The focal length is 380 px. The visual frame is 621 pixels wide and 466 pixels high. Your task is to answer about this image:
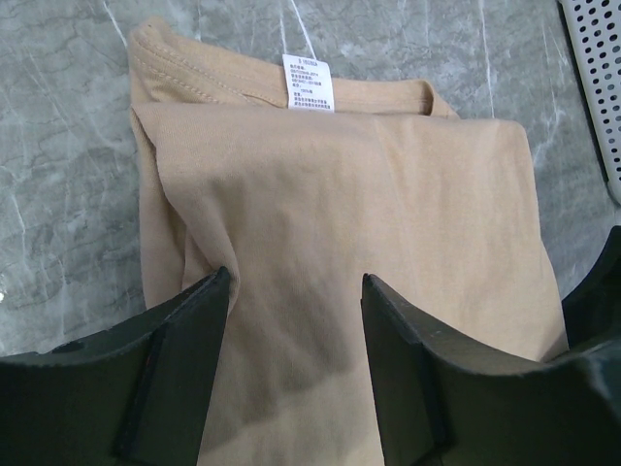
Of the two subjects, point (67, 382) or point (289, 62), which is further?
point (289, 62)

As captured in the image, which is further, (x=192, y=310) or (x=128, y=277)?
(x=128, y=277)

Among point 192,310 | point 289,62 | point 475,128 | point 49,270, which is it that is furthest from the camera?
point 475,128

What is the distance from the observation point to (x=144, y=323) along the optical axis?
0.301 ft

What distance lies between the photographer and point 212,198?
0.147m

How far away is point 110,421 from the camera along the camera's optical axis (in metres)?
0.064

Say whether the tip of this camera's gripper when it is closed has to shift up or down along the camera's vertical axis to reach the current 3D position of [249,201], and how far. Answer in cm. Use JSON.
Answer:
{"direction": "up", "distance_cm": 3.1}

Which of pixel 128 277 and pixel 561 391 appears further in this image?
pixel 128 277

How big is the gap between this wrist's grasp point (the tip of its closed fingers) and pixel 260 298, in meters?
0.016

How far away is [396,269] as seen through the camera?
0.187m

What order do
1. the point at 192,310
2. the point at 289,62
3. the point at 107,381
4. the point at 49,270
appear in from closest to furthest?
1. the point at 107,381
2. the point at 192,310
3. the point at 49,270
4. the point at 289,62

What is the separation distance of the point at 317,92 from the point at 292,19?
0.048 metres

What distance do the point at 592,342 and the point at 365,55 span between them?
0.754 feet

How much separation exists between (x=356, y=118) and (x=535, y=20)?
0.318 metres

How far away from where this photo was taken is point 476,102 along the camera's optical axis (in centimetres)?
30.6

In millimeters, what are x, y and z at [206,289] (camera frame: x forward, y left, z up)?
(121, 33, -17)

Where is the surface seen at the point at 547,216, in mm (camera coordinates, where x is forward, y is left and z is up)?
(354, -225, 18)

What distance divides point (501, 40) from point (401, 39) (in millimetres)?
136

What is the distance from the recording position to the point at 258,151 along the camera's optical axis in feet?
0.506

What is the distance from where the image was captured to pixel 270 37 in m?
0.203

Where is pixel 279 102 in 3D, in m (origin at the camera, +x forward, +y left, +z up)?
(0.190, 0.015, 0.067)

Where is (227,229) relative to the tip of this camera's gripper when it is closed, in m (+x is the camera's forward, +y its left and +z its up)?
(0.000, 0.026, 0.020)

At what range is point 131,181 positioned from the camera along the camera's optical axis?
159 millimetres

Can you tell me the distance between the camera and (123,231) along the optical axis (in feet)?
0.512

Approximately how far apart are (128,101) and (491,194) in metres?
0.209

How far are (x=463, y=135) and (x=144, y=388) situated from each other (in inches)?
8.45

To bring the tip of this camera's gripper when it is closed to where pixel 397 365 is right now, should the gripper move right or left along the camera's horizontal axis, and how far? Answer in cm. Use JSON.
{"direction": "right", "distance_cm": 2.7}
